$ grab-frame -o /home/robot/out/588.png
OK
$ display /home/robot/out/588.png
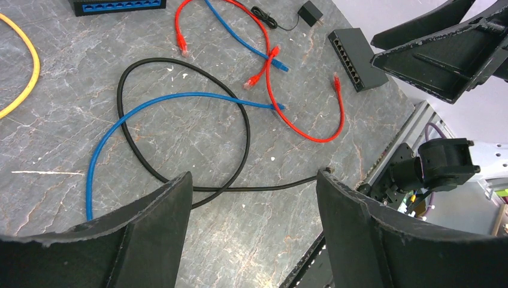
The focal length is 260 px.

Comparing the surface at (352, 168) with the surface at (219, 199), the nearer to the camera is the surface at (219, 199).
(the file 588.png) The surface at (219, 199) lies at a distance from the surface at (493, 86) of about 69.4 cm.
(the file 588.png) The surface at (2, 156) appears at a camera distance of 29.6 cm.
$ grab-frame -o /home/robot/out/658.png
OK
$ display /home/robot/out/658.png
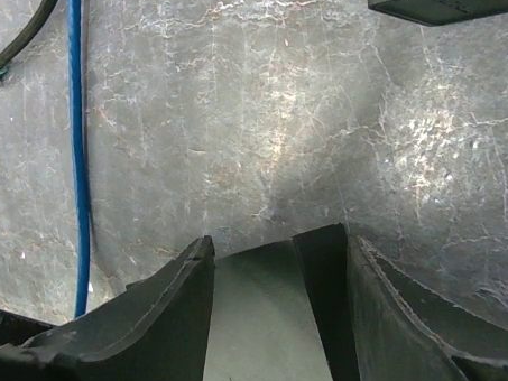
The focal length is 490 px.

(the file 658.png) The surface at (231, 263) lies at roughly 15.7 cm from the camera.
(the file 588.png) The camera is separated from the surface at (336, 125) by 54.4 cm.
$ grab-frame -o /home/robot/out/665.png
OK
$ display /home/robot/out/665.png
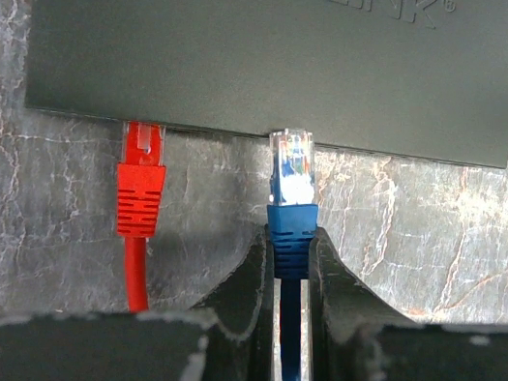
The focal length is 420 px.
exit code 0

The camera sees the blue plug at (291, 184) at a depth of 12.1 cm.
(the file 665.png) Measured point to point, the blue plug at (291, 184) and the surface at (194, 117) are 3.3 cm apart.
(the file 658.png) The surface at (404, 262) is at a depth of 14.0 cm.
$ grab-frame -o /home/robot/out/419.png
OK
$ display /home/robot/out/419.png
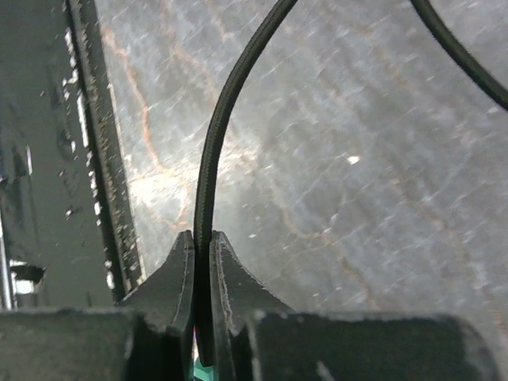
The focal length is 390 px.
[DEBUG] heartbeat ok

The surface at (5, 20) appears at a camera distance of 23.9 cm.
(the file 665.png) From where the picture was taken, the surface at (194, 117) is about 11.9 cm away.
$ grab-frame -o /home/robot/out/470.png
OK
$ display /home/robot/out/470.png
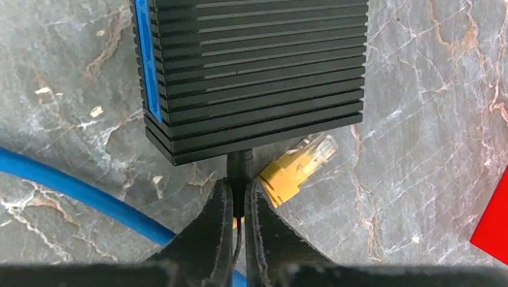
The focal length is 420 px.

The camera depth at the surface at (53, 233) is 13.2 cm.
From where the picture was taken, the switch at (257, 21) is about 11.0 cm away.
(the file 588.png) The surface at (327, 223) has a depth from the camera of 12.6 cm.
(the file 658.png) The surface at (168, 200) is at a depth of 22.1 cm.
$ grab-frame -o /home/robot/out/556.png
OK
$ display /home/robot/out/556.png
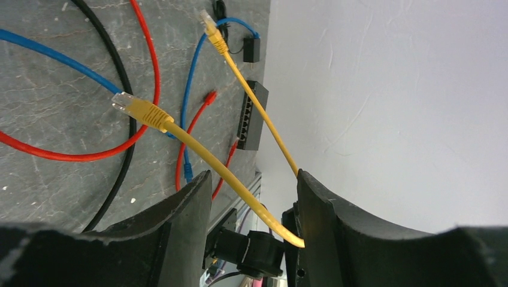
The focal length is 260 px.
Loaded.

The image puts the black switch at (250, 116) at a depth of 58.9 cm.
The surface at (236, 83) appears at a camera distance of 54.1 cm.
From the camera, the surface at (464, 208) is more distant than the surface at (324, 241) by 59.4 cm.
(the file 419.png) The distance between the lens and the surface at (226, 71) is 22.6 cm.
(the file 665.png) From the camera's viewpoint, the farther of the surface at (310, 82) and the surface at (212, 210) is the surface at (212, 210).
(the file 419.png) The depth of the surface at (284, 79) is 22.4 cm.
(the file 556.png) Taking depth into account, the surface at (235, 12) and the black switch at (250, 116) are 21.4 cm apart.
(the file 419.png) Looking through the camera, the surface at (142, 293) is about 8.4 cm away.
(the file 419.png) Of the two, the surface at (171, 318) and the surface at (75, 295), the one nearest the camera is the surface at (171, 318).
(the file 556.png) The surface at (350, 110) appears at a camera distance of 69.3 cm.
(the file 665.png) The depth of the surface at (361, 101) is 13.2 cm.
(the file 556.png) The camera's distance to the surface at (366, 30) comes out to 63.0 cm.
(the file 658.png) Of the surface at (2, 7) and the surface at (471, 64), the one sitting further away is the surface at (2, 7).
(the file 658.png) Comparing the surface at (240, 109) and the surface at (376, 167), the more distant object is the surface at (240, 109).
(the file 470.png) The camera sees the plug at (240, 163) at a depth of 13.2 cm.
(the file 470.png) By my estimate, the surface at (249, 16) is 10.8 cm from the camera.
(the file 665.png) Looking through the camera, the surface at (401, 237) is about 16.9 cm away.
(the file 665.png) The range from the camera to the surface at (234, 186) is 14.9 cm.
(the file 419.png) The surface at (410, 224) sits 20.5 cm from the camera.
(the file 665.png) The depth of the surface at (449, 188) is 17.3 cm.
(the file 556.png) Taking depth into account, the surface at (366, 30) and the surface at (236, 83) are 35.7 cm apart.
